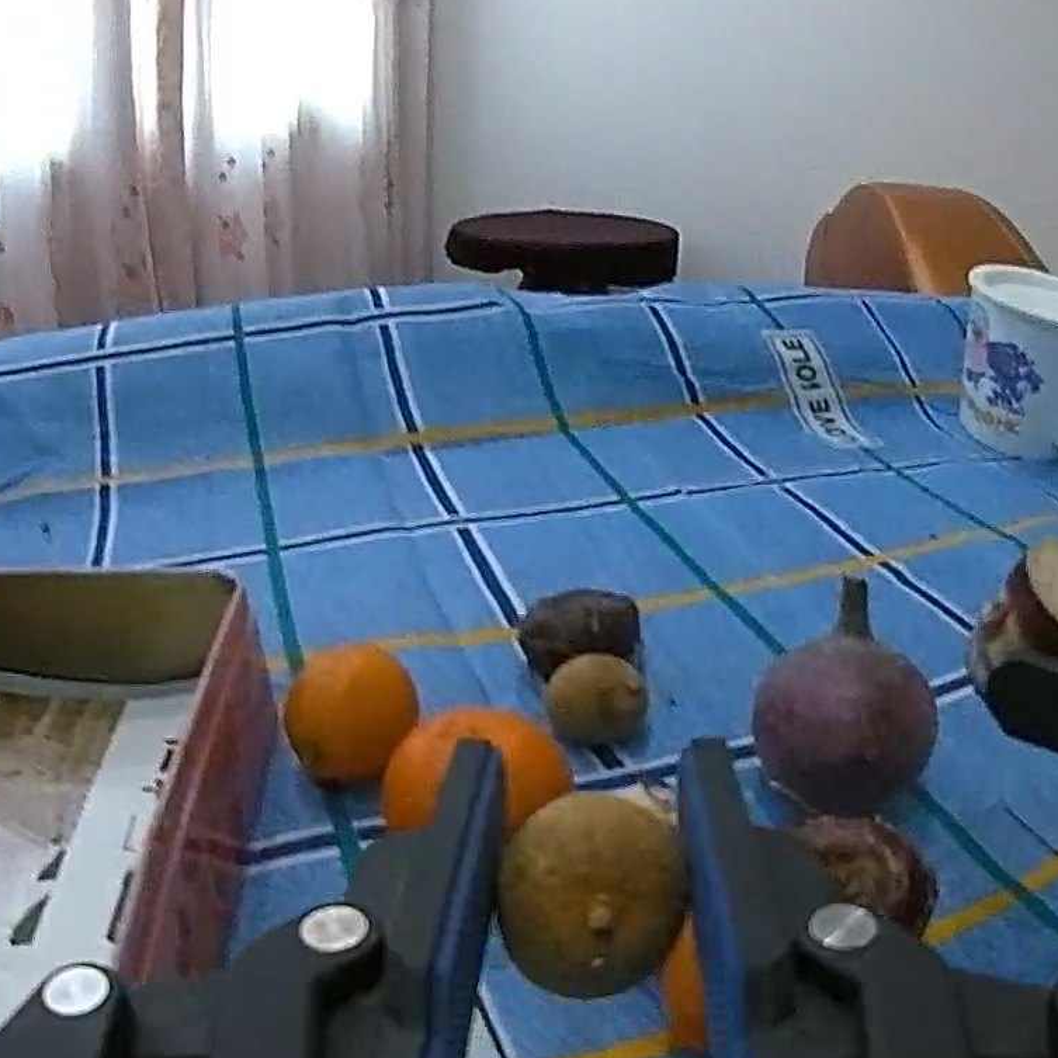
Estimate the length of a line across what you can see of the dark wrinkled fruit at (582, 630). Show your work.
True size ~ 3.9 cm
Opposite edges: (519, 642), (639, 621)
Size in pixels = sqrt((639 - 519)**2 + (642 - 621)**2) = 122 px
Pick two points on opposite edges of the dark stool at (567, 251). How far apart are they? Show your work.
True size ~ 59.0 cm
Opposite edges: (445, 245), (677, 258)
Size in pixels = sqrt((677 - 445)**2 + (258 - 245)**2) = 232 px
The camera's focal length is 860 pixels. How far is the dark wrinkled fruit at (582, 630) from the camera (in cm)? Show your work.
Depth = focal length * true size / size in pixels = 860 * 3.9 / 122 = 27.5 cm
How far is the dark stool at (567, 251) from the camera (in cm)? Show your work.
Depth = focal length * true size / size in pixels = 860 * 59.0 / 232 = 218.7 cm
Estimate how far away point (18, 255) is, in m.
1.028
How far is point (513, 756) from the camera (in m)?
0.198
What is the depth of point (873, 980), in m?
0.070
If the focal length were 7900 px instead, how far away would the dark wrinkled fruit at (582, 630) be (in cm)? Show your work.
Depth = focal length * true size / size in pixels = 7900 * 3.9 / 122 = 252.5 cm
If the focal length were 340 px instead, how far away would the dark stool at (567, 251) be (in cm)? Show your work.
Depth = focal length * true size / size in pixels = 340 * 59.0 / 232 = 86.5 cm
